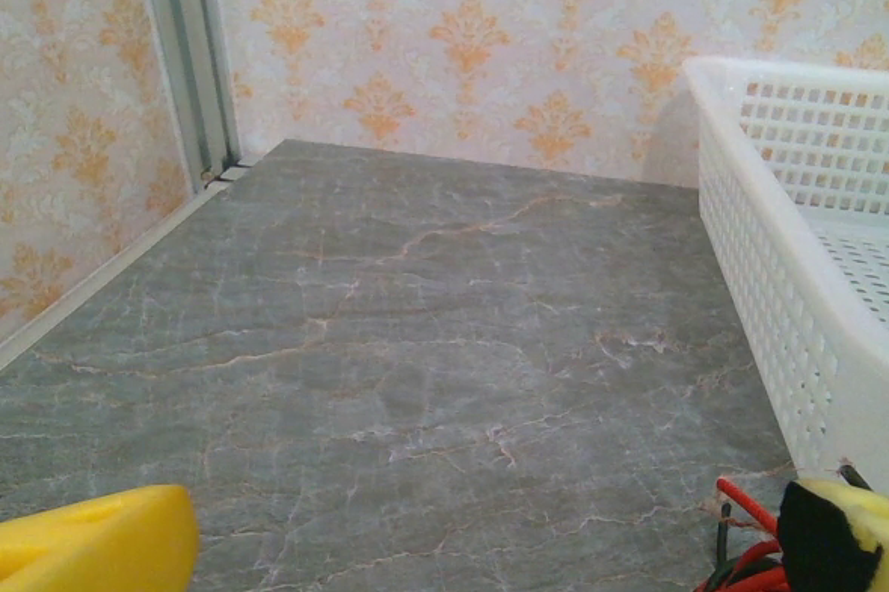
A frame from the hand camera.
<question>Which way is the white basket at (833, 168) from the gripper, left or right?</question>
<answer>right</answer>
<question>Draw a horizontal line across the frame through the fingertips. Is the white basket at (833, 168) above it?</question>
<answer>yes</answer>
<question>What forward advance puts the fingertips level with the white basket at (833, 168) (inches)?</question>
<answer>13.8</answer>
